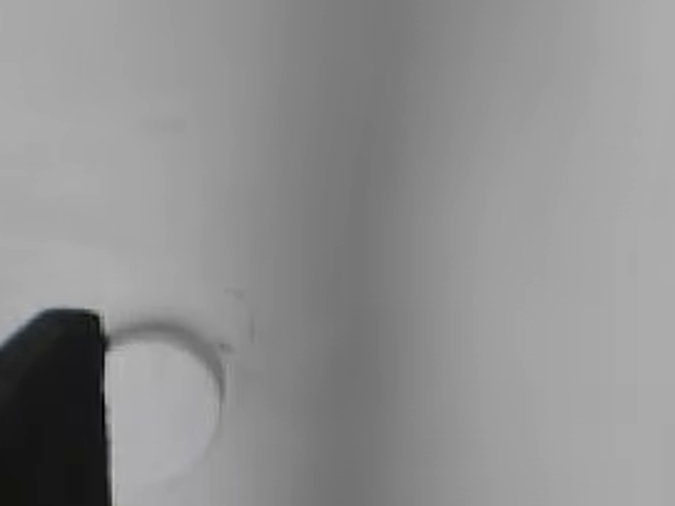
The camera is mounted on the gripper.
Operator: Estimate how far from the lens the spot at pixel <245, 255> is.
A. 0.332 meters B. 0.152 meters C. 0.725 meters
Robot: A.
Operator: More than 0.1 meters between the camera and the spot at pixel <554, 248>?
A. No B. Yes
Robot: B.
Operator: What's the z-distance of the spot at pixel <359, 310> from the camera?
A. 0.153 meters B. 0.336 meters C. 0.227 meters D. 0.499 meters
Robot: B.
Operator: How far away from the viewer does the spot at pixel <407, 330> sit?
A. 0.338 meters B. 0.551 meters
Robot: A.
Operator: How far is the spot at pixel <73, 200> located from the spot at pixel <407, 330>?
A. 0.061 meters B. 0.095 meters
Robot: B.
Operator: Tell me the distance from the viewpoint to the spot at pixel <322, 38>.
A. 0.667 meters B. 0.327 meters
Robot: B.
